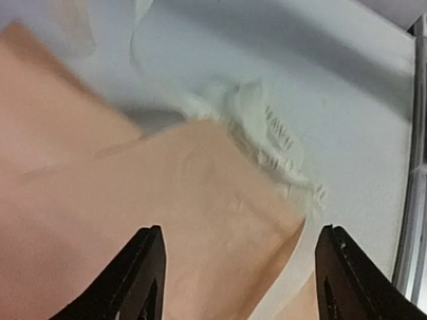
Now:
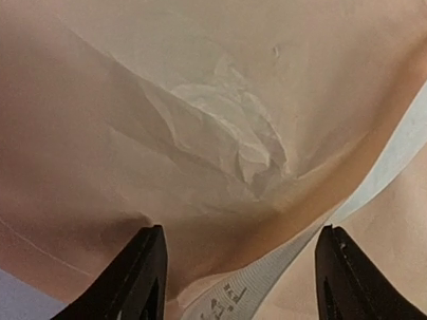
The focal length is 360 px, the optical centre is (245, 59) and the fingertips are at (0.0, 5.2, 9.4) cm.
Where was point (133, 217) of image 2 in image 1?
out of view
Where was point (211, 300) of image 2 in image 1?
out of view
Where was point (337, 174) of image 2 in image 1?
out of view
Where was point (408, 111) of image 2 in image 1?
[265, 296]
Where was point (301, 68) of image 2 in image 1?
[190, 285]
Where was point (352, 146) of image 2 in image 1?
out of view
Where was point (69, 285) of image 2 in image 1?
out of view
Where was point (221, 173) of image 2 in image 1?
out of view
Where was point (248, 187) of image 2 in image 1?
out of view
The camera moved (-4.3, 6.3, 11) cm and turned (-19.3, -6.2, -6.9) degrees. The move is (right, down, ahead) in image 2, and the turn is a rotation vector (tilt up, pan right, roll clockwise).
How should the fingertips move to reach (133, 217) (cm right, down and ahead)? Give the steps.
Match in image 1: out of view, so can't triangulate
Estimated depth ≈ 10.4 cm
Right of the camera ≈ -3.6 cm
Down from the camera ≈ 5.0 cm
From the fingertips = (right, down, depth) - fingertips = (-3.6, 5.0, 10.4) - (0.0, 5.2, 9.4) = (-3.6, -0.2, 1.0) cm
Would the fingertips close on that exact spot? maybe
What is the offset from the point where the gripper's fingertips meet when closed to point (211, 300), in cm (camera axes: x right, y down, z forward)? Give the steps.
Match in image 1: out of view, so can't triangulate
Estimated depth ≈ 9.5 cm
Right of the camera ≈ -1.1 cm
Down from the camera ≈ 7.5 cm
From the fingertips = (right, down, depth) - fingertips = (-1.1, 7.5, 9.5) - (0.0, 5.2, 9.4) = (-1.1, 2.3, 0.1) cm
Would the fingertips close on that exact spot? no
